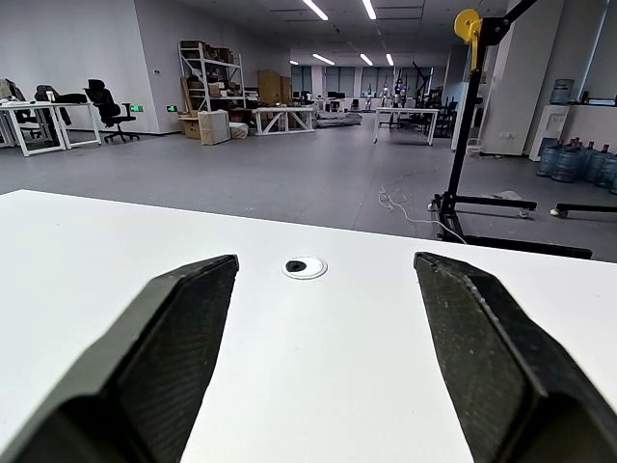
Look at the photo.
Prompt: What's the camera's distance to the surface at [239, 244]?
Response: 423 millimetres

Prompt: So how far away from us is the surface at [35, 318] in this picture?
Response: 283 millimetres

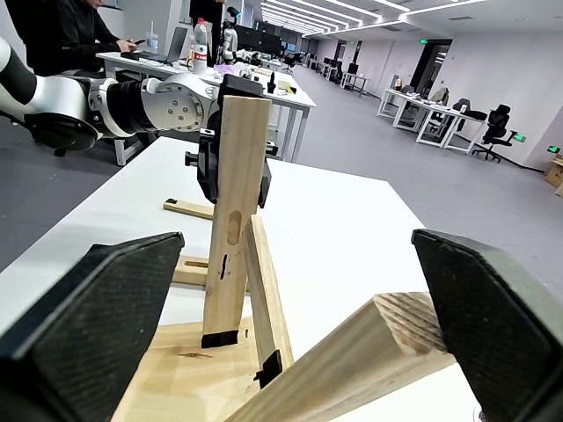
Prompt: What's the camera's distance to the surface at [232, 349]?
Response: 279 millimetres

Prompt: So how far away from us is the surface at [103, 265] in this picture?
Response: 60 millimetres

